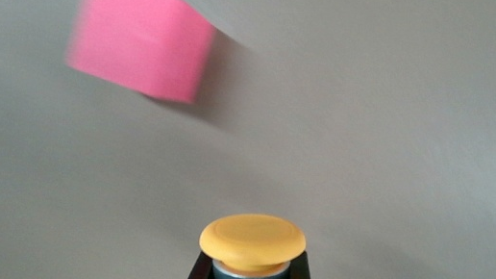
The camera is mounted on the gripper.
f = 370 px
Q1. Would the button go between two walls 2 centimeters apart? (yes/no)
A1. no

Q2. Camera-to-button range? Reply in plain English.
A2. Somewhere near 12.9 centimeters.

